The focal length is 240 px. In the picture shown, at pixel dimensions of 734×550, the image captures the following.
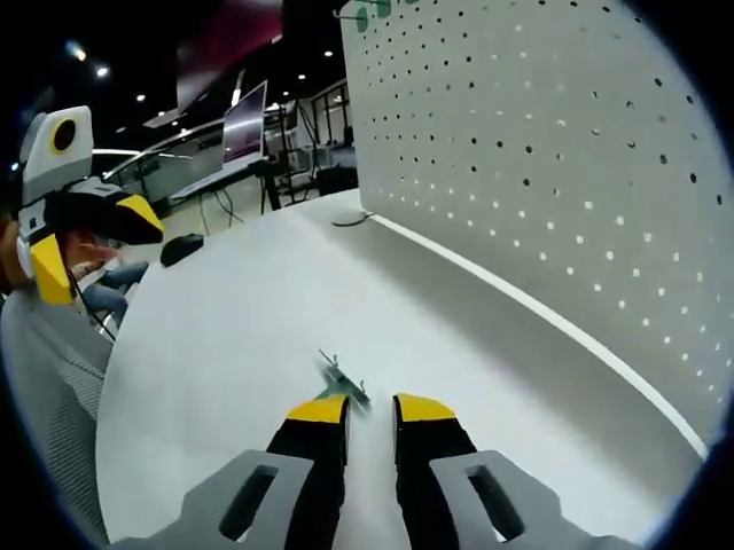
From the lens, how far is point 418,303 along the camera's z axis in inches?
7.82

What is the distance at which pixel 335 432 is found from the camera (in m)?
0.072

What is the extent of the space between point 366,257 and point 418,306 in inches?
3.89

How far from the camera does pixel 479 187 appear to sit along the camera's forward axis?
18.1cm

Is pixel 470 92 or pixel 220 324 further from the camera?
pixel 220 324

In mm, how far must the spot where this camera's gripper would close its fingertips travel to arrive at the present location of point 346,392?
28

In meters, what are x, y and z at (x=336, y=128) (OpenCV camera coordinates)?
(-0.797, -3.551, 4.702)

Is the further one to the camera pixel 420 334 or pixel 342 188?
pixel 342 188

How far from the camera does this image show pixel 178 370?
0.147m

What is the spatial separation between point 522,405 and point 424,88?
271 millimetres

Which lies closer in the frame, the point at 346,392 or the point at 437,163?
the point at 346,392

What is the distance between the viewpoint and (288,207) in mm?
487

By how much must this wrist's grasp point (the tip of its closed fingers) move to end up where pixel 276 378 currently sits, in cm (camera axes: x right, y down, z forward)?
(-7.5, 0.9, 1.9)

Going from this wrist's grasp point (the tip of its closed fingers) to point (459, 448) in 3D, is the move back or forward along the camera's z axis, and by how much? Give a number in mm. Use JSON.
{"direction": "back", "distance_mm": 67}

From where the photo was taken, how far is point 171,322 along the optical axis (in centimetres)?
20.0

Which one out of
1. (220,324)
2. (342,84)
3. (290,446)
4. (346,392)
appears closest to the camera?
(290,446)

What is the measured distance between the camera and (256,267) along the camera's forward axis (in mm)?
277

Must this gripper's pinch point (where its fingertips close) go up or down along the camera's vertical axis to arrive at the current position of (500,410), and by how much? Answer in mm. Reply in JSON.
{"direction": "down", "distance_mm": 18}

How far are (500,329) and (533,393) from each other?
0.059 m

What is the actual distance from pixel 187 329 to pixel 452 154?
0.307 metres

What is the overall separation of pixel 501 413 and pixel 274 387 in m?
0.142

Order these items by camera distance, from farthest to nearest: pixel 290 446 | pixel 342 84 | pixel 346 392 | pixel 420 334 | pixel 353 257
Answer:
pixel 342 84 → pixel 353 257 → pixel 420 334 → pixel 346 392 → pixel 290 446

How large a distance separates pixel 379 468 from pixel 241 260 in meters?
0.301

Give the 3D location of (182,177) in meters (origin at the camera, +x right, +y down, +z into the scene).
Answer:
(-4.452, -2.522, 4.013)

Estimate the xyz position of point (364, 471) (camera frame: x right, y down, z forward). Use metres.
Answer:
(-0.004, 0.094, 0.095)

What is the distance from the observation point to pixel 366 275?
0.239 metres

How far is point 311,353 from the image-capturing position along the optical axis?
0.164 m
